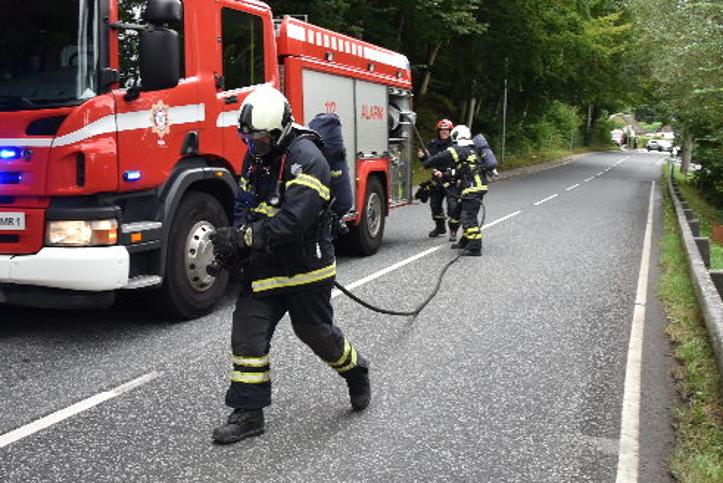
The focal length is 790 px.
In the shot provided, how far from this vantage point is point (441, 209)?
1256cm

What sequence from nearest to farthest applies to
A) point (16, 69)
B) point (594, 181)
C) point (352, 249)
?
point (16, 69) < point (352, 249) < point (594, 181)

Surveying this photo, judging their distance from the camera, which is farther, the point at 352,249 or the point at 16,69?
the point at 352,249

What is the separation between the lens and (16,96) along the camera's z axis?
5.52 metres

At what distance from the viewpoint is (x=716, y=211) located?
22458 mm

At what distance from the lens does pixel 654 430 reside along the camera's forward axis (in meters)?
4.49

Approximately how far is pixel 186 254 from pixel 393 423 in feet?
8.82

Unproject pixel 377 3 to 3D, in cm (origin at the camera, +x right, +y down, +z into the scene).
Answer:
(47, -691, 2259)

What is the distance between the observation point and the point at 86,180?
5.45 metres

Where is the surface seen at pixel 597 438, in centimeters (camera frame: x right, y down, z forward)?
(126, 105, 434)

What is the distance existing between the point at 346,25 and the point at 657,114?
840 inches

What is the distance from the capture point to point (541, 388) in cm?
517

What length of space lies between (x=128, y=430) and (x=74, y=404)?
0.56 metres

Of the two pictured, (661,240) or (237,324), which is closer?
(237,324)

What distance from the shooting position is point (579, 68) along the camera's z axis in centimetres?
3798

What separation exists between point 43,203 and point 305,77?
3.64 meters

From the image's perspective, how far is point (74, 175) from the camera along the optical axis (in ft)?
17.8

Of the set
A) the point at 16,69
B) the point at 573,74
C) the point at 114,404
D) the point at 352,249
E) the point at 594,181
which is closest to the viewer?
the point at 114,404

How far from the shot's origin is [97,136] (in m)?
5.47

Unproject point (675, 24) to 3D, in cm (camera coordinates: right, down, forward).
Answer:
(974, -677, 2458)

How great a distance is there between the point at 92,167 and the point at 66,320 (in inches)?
67.6

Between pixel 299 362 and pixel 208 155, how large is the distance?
2101 millimetres

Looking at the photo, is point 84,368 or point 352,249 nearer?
point 84,368
